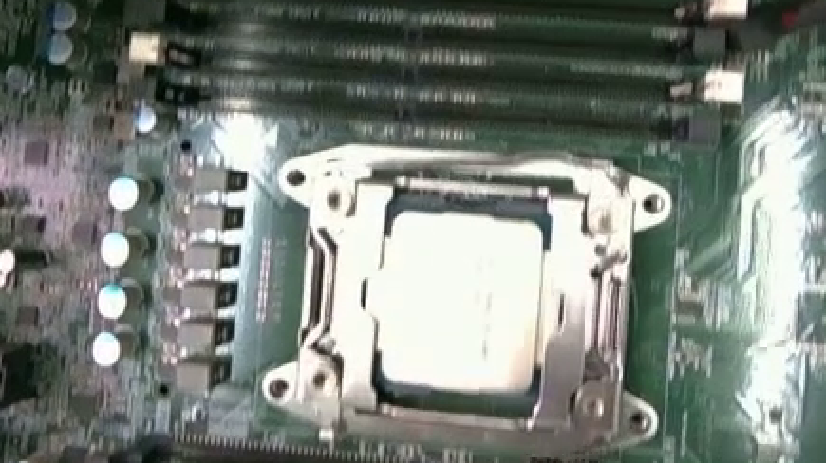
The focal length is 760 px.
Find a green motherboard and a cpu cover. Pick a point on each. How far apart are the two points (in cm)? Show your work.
Green motherboard: pixel (807, 247), depth ~ 19.2 cm
Cpu cover: pixel (333, 283), depth ~ 19.5 cm
Gap across the image ~ 12.2 cm
Depth gap = 19.5 - 19.2 = 0.3 cm
Total distance = sqrt(gap across the image**2 + depth gap**2) = sqrt(12.2**2 + 0.3**2) = 12.2 cm
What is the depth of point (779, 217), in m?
0.19
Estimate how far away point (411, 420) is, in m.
0.19
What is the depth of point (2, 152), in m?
0.21
